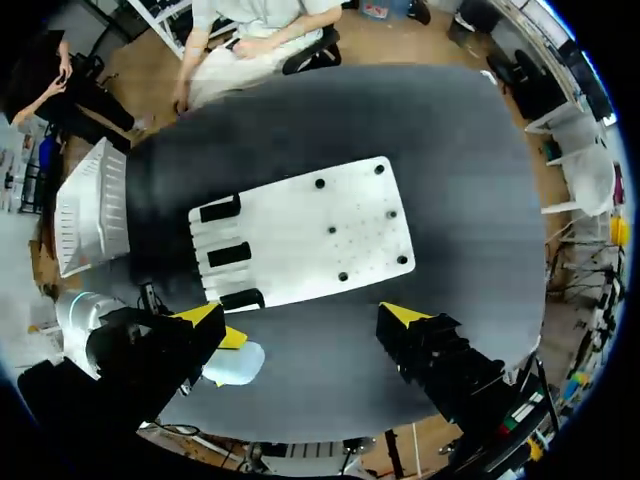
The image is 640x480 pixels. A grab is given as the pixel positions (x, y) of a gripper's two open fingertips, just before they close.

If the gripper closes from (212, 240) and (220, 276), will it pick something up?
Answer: Yes

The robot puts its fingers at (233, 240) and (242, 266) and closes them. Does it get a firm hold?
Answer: Yes

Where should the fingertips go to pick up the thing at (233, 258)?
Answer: [[231, 238], [238, 269]]

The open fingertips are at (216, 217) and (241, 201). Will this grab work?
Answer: No

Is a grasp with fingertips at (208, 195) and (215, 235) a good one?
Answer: Yes

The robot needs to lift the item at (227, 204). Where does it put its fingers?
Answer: [[220, 189], [231, 233]]

